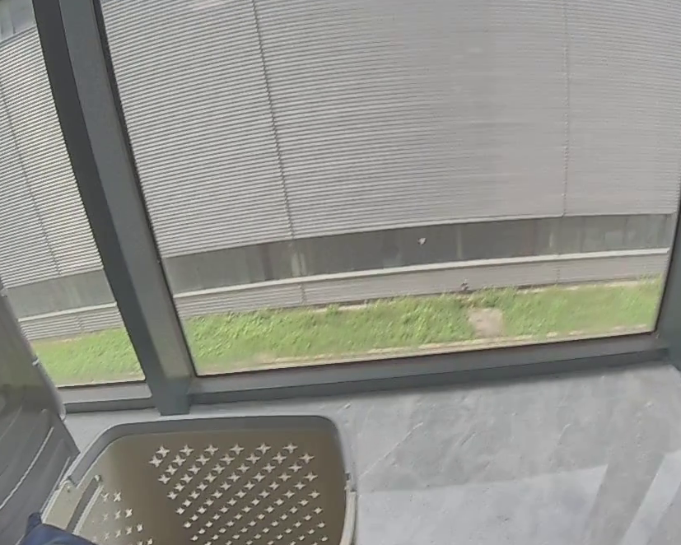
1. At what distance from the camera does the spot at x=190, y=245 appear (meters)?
1.087 meters
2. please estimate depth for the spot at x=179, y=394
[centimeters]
110.3 centimeters
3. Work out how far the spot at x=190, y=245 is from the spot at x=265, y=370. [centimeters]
42.3 centimeters
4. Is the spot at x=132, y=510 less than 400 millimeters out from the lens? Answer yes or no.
No
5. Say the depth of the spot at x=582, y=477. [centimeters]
78.8 centimeters
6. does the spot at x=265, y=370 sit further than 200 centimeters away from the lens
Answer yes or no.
No
